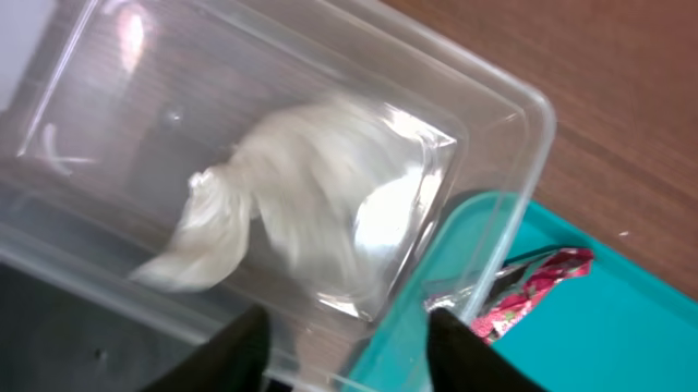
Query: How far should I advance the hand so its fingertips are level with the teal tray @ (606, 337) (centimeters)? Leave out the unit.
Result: 14.2
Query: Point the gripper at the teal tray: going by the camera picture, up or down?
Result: down
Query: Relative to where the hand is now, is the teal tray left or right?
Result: right
